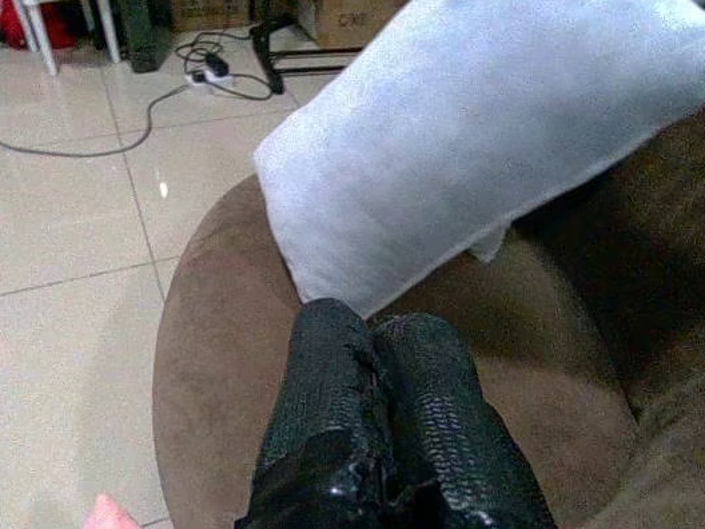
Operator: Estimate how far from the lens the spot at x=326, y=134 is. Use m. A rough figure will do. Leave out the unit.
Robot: 0.53
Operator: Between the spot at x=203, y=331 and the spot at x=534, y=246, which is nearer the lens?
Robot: spot at x=203, y=331
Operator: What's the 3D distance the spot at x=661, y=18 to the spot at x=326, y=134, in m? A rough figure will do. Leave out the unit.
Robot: 0.28
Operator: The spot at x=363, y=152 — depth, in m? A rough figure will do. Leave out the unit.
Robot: 0.50
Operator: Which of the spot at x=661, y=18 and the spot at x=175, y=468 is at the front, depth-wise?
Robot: spot at x=661, y=18
